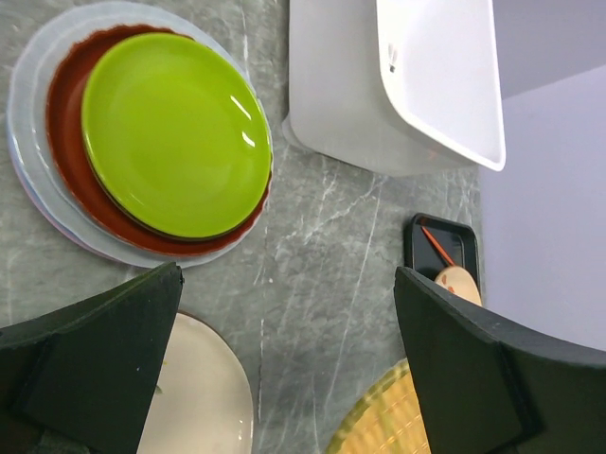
How far into the scene is the surface at (423,145), counting from the camera, in inches? Digits only.
15.2
What's the depth to the surface at (582,29), in inches? Digits only.
25.7
Check whether the distance from the camera to the surface at (574,85) is below 63 inches.
Yes
How far does the camera sit from the surface at (297,75), in inches? Digits only.
16.6
